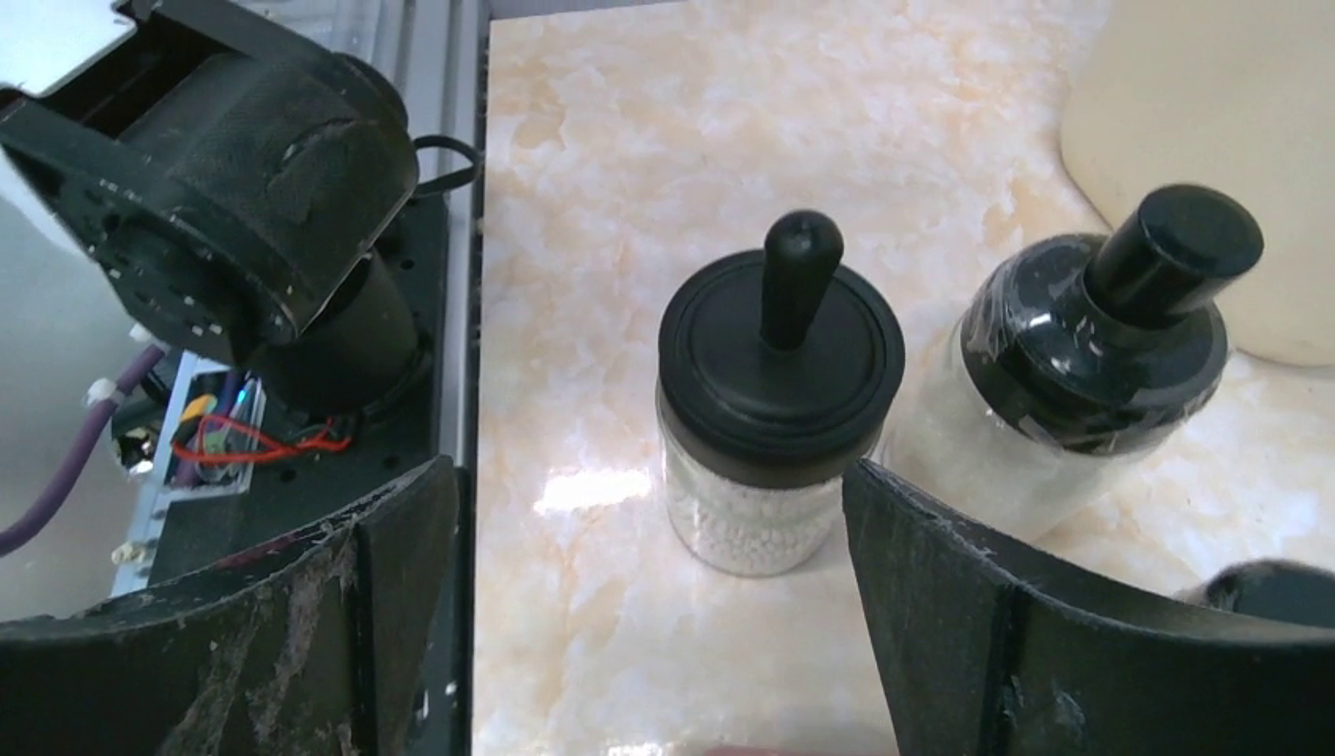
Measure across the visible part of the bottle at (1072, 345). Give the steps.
Actual size ~ 5.7 cm
Edges: (1003, 265), (1158, 443)
Size in the image = sqrt((1158 - 1003)**2 + (443 - 265)**2) = 236 px
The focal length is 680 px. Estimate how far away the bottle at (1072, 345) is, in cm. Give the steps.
Distance from the camera = focal length * actual size / size in the image = 680 * 5.7 / 236 = 16.4 cm
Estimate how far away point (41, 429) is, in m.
0.28
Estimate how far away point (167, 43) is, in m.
0.18
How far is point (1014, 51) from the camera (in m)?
0.39
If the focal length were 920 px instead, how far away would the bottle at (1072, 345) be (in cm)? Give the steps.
Distance from the camera = focal length * actual size / size in the image = 920 * 5.7 / 236 = 22.2 cm
